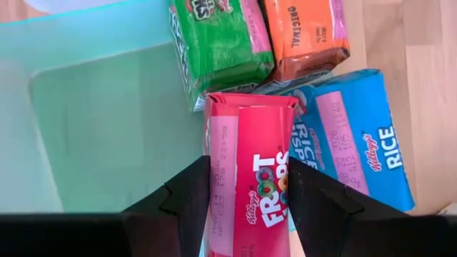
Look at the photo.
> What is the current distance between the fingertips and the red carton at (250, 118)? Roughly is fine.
About 3 cm.
